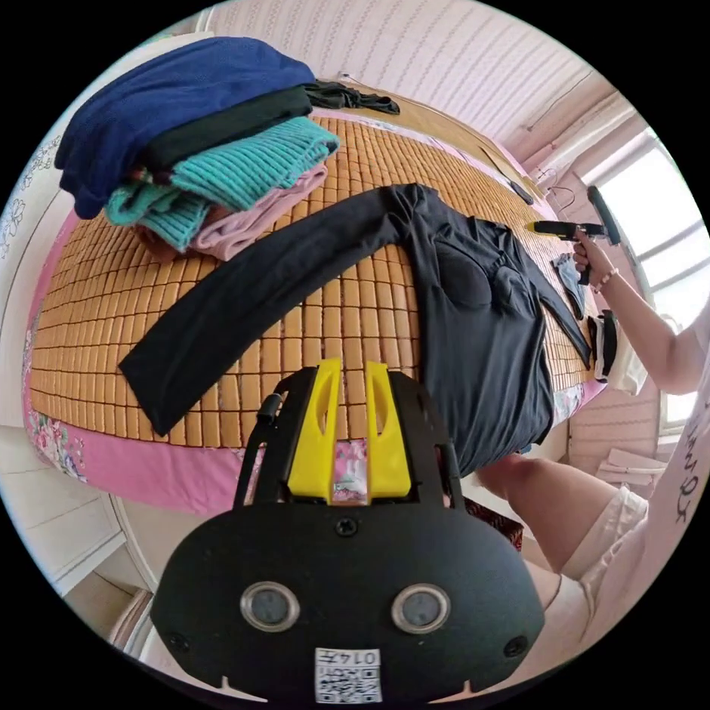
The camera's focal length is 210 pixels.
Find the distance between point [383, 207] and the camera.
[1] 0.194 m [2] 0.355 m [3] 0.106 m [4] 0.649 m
2
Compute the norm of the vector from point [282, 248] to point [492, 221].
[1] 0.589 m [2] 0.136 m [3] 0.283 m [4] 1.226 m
1
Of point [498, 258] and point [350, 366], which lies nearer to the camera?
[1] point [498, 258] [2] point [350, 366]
2
